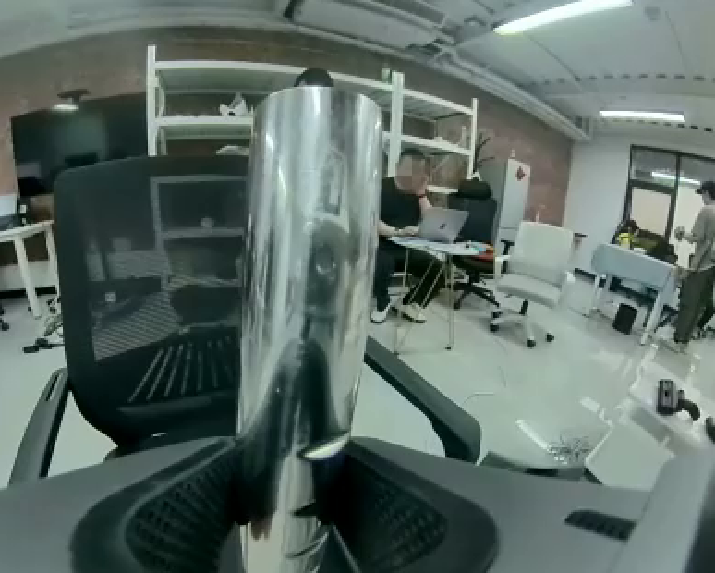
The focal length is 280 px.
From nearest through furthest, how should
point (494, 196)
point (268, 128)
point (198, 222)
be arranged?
point (268, 128) < point (198, 222) < point (494, 196)

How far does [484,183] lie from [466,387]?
2197 mm

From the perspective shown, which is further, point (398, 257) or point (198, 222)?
point (398, 257)

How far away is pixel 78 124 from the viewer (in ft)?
4.43

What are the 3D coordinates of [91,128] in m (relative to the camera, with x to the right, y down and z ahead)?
(-1.981, -1.320, 1.418)

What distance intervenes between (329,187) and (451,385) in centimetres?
167.9

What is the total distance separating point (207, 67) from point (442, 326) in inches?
105.77

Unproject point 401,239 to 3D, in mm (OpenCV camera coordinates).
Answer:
(262, -274, 1678)

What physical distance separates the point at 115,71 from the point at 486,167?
4.31m

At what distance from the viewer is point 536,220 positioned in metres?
5.03

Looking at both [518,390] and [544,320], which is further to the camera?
[544,320]

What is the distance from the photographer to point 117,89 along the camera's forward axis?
167.2 centimetres

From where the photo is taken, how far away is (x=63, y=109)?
1241mm

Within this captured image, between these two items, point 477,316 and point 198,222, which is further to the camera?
point 477,316

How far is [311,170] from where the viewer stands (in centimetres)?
7.4

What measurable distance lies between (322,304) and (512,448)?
1.50 m

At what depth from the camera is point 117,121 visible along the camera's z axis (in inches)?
59.52

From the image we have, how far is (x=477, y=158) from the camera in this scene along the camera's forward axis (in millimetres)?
3510

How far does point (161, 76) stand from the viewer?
1.57 metres

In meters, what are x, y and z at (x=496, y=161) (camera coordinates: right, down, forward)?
(1.842, -1.594, 3.513)

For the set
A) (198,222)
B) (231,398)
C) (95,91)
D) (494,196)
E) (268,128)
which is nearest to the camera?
(268,128)

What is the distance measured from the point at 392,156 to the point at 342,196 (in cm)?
275.2

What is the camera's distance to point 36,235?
1.59 meters
